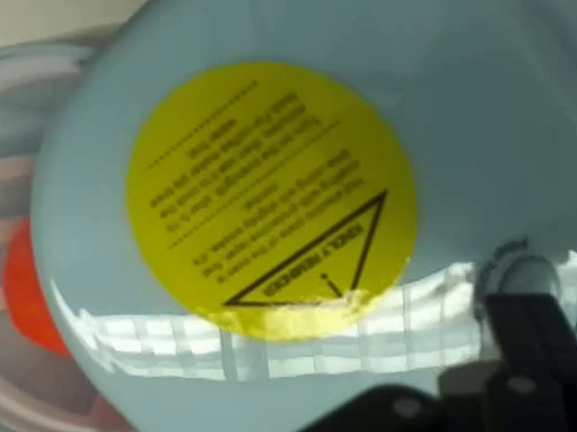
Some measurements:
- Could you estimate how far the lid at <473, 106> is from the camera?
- 16.7 centimetres
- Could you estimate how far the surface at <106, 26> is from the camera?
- 39.5 centimetres
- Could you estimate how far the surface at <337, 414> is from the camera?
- 11.8 centimetres
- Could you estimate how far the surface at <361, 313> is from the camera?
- 18.7 centimetres
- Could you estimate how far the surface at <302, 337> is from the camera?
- 19.2 centimetres
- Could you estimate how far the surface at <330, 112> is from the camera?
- 17.3 centimetres
